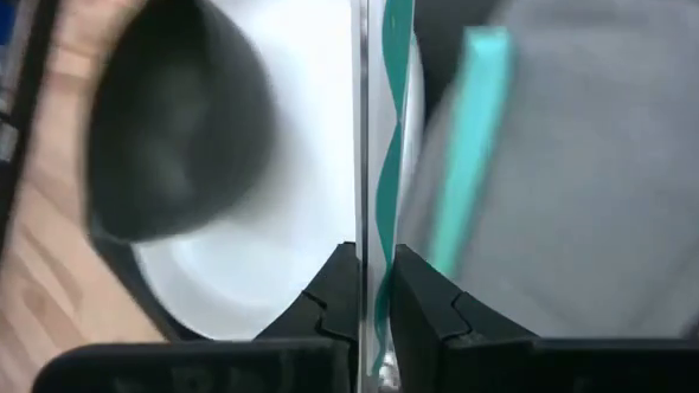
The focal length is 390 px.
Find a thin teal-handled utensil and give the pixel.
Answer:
(384, 129)

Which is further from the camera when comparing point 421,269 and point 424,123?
point 424,123

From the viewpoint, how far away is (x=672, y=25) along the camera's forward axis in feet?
0.461

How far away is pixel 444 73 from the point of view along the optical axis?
19.7cm

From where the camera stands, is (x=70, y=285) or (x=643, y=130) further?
(x=70, y=285)

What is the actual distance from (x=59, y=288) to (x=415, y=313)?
1.726ft

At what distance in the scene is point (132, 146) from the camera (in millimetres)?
269

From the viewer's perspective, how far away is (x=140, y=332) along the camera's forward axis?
0.339 metres

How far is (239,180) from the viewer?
206 millimetres

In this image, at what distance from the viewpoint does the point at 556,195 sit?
0.518 ft

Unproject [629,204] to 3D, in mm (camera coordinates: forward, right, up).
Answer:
(143, 104, -3)

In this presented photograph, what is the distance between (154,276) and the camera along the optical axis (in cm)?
28.9

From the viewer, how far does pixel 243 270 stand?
0.869 feet

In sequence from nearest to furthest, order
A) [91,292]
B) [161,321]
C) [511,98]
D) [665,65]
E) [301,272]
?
[665,65] → [511,98] → [301,272] → [161,321] → [91,292]

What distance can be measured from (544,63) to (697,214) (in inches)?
3.14

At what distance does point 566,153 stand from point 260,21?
229 mm

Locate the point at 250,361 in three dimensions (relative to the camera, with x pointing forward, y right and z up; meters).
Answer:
(0.034, -0.009, -0.015)

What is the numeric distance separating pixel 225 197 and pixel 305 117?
79 mm

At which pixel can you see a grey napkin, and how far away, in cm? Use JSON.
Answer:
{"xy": [594, 142], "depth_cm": 15.2}
